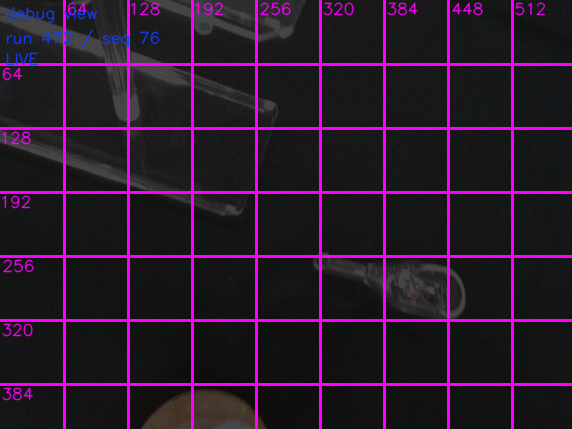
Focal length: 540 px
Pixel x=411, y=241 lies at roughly 40.4cm from the camera.
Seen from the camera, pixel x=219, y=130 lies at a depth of 40.5cm.
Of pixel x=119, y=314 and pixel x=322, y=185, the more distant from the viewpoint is pixel x=322, y=185.
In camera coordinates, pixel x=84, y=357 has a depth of 33.6cm.
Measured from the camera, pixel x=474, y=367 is 37.9cm away.
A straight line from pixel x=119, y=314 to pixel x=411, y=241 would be 21.0cm long.
